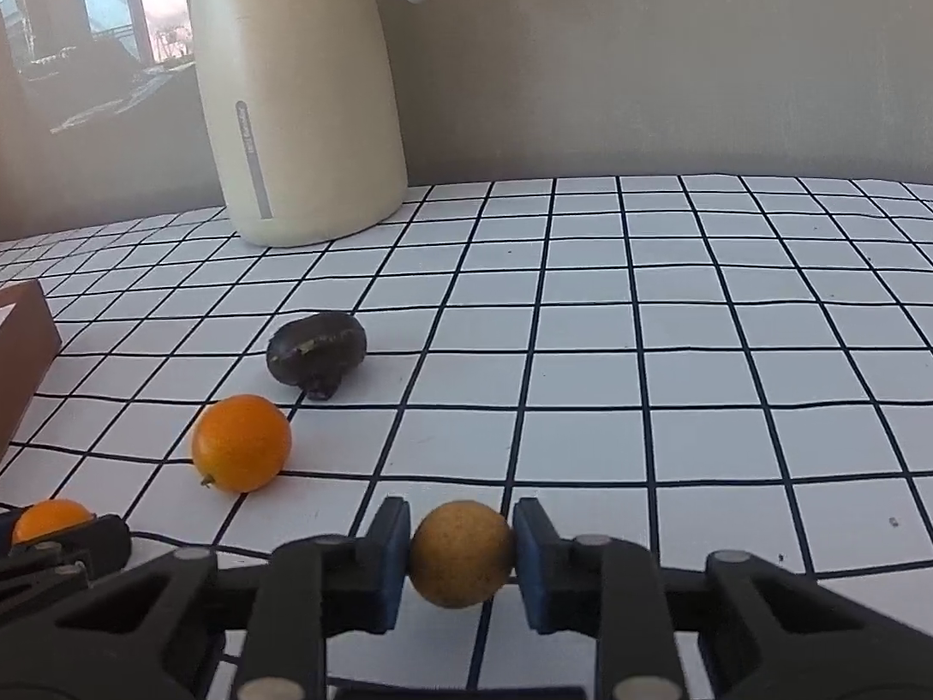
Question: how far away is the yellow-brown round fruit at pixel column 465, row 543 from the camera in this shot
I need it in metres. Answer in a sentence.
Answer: Along the camera's viewing axis, the yellow-brown round fruit at pixel column 465, row 543 is 0.121 metres out.

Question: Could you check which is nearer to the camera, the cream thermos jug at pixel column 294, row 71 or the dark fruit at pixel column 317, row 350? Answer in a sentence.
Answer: Measured from the camera, the closer of the cream thermos jug at pixel column 294, row 71 and the dark fruit at pixel column 317, row 350 is the dark fruit.

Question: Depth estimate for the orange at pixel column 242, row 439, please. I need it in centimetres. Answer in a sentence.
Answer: Along the camera's viewing axis, the orange at pixel column 242, row 439 is 20.1 centimetres out.

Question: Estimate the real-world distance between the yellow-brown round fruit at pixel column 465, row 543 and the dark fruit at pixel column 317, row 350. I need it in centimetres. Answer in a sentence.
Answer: From the yellow-brown round fruit at pixel column 465, row 543 to the dark fruit at pixel column 317, row 350 it is 14.1 centimetres.

